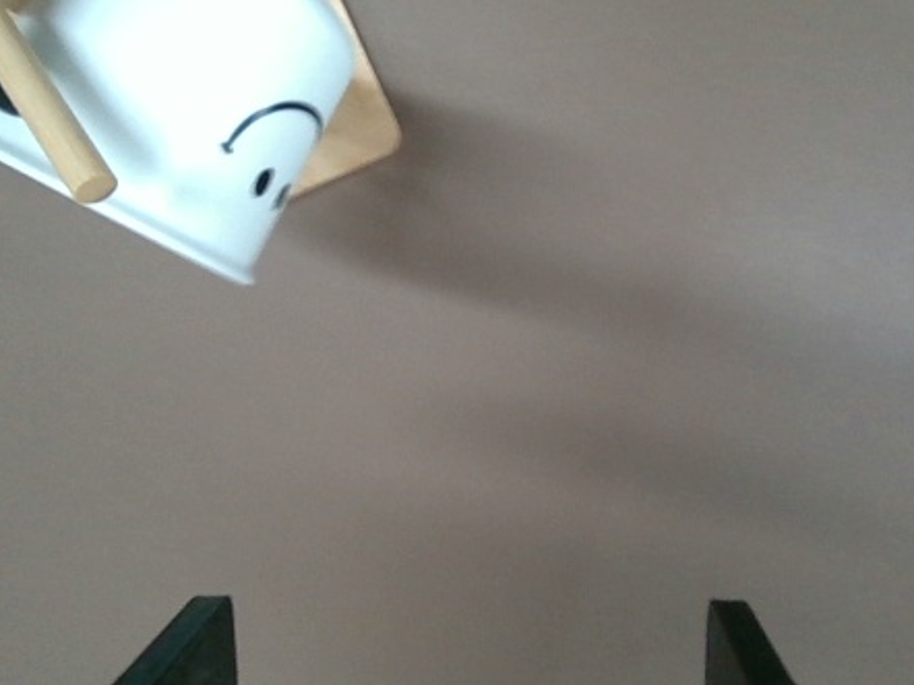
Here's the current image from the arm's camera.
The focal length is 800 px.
The white cup is located 6.3 inches from the end effector's fingertips.
